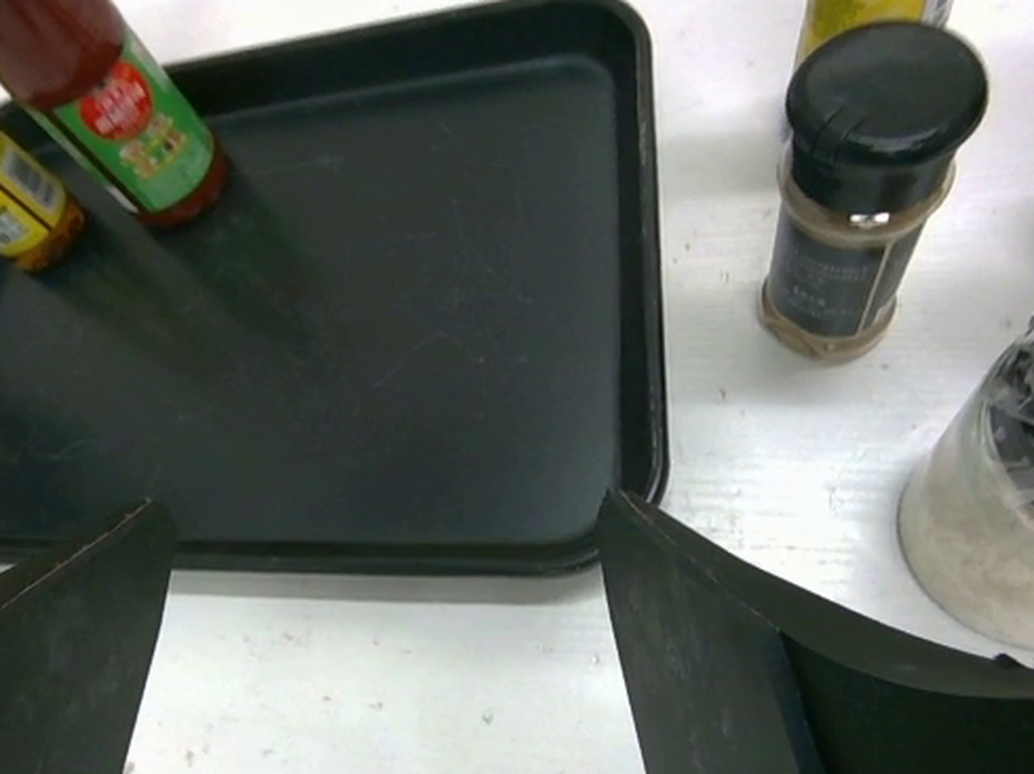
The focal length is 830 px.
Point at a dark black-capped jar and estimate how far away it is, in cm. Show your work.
Position in the image: (887, 95)
Edges: (786, 153), (929, 217)
Apparent size = sqrt((929 - 786)**2 + (217 - 153)**2) = 157 px
True size ~ 3.8 cm
Distance = focal length * true size / apparent size = 830 * 3.8 / 157 = 20.1 cm
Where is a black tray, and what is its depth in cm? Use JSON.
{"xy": [387, 368], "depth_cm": 31.8}
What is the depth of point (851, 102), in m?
0.19
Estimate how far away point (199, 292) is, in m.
0.36
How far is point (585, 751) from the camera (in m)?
0.25
